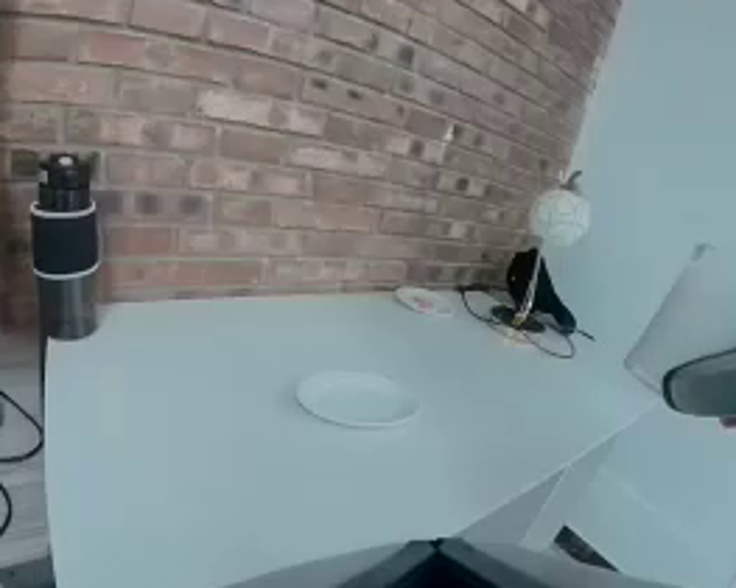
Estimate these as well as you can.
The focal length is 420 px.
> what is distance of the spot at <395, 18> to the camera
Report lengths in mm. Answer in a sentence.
Relative to the camera, the spot at <395, 18> sits at a depth of 756 mm.
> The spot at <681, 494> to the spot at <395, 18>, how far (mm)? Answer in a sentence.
The distance separating the spot at <681, 494> and the spot at <395, 18> is roughly 1413 mm.
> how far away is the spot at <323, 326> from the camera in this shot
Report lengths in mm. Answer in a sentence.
The spot at <323, 326> has a depth from the camera of 798 mm.
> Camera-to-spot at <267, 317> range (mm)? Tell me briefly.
The spot at <267, 317> sits 779 mm from the camera.
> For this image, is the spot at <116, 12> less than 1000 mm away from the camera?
Yes
